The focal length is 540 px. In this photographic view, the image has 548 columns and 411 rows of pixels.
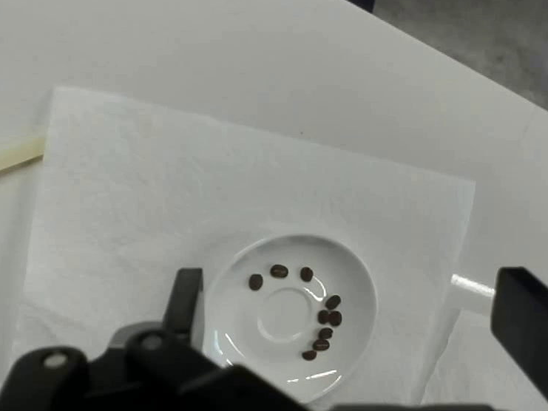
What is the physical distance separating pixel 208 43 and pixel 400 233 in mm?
174

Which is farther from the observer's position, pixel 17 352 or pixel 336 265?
pixel 336 265

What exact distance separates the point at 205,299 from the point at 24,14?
18.2 cm

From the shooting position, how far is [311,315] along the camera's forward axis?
34.9 centimetres

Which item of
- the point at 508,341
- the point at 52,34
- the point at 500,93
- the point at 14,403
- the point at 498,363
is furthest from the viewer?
the point at 498,363

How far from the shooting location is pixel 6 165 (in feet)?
0.93

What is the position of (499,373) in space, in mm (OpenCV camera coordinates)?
(172, 129, 420)

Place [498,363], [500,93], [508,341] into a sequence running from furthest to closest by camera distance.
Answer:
[498,363] → [500,93] → [508,341]

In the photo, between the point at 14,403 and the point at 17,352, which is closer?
the point at 14,403

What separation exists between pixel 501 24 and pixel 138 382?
1.39 m

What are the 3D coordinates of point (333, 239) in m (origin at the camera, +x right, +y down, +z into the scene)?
(0.036, 0.021, 0.334)

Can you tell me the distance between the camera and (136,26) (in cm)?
28.8

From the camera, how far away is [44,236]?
293mm

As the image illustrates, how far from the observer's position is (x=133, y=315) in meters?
0.32

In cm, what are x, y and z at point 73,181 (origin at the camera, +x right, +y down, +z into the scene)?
(-11.0, -1.3, 29.2)

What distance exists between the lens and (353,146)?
13.43 inches

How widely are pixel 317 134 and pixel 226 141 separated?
0.06 metres

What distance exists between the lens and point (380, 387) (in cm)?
38.6

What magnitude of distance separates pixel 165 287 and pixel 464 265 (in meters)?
0.21

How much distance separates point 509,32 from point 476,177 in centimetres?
108.9

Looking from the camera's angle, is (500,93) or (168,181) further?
(500,93)

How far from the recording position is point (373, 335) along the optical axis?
0.37 metres

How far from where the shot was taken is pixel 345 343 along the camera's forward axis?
0.36m
